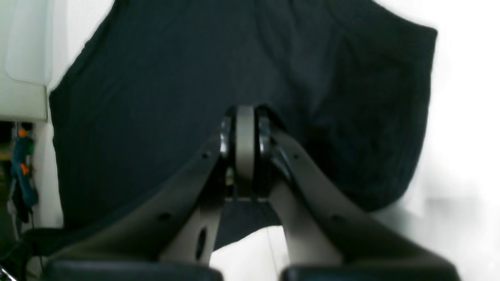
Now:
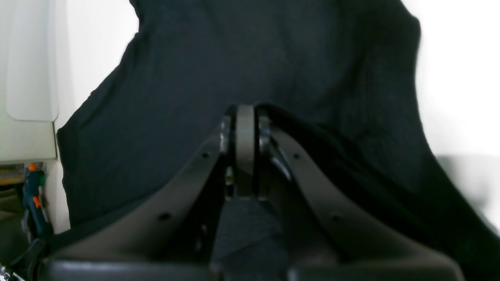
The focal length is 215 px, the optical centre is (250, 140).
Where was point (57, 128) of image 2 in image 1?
[49, 91]
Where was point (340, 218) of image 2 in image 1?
on the gripper
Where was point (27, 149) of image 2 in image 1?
[19, 107]
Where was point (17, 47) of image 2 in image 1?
[17, 12]
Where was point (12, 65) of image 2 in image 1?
[11, 28]
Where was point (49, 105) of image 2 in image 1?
[44, 68]
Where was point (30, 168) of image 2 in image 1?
[20, 134]
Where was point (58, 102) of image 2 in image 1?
[53, 65]
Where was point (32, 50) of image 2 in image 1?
[31, 16]
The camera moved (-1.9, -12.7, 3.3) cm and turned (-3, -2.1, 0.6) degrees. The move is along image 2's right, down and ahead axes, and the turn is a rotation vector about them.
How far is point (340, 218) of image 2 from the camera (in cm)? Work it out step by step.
Match in image 1: it moves with the camera, so can't triangulate
Estimated depth ~ 5.7 cm
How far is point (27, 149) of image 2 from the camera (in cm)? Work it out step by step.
Match in image 1: (19, 107)
Lens distortion: small
With the camera's turn undone = (19, 107) rotated by (3, 2.1, -0.6) degrees = (33, 99)
Shift in y = 99 - 149 = -50 px
Pixels from centre = 99 - 140 = -41 px
Depth = (focal length * move down - pixels from centre * move ahead) / shift = (215 * (-12.7) - (-41) * 3.3) / (-50) = (-2730.5 - (-135.3)) / (-50) = -2595.2 / (-50) = 51.9 cm
